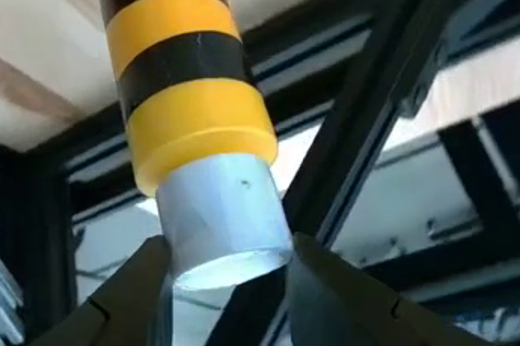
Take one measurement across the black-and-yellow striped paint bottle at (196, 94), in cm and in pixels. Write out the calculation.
Physical size: about 2.9 cm
Edge pixels: (123, 110), (251, 83)
Size in pixels = sqrt((251 - 123)^2 + (110 - 83)^2) = 131 px
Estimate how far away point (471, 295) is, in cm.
57.9
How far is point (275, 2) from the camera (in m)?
0.22
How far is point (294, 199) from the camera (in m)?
0.19
